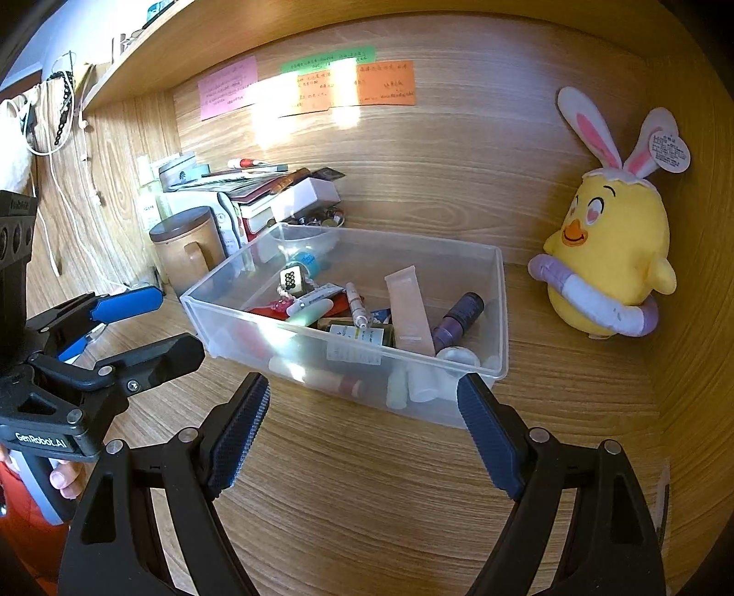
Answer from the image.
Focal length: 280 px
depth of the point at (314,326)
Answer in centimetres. 24.3 cm
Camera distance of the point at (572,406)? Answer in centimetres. 18.0 cm
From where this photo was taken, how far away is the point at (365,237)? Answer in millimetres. 295 mm
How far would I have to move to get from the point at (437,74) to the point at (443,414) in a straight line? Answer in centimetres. 36.3 cm
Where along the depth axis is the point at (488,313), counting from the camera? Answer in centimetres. 23.6 cm
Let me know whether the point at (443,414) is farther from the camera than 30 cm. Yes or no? no
